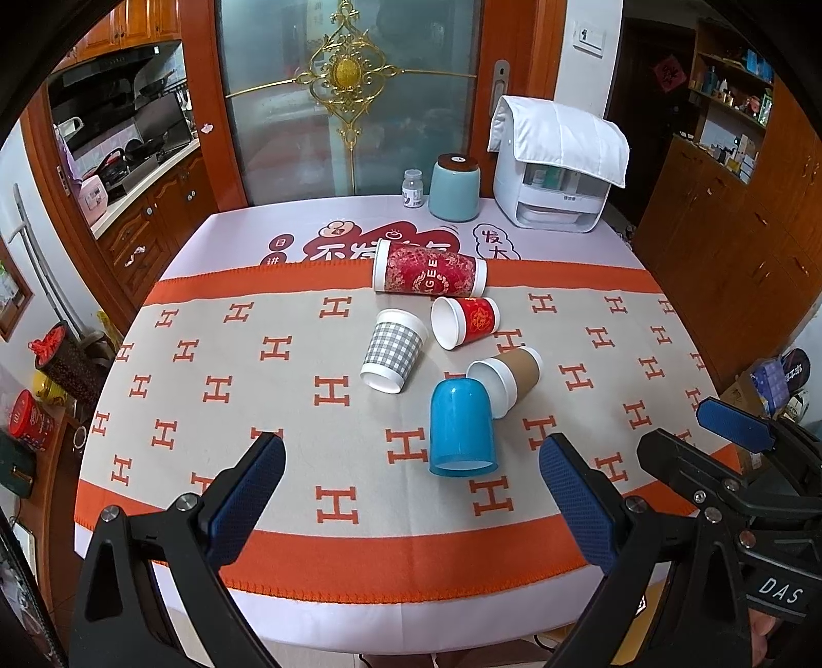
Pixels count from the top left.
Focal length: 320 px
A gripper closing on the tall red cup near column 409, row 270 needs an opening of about 6.7 cm.
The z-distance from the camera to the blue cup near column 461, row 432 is 31.0 cm.
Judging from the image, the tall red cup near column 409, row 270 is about 16.8 cm long.
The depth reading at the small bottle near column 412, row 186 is 65.3 cm.
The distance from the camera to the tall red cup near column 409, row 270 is 45.1 cm.
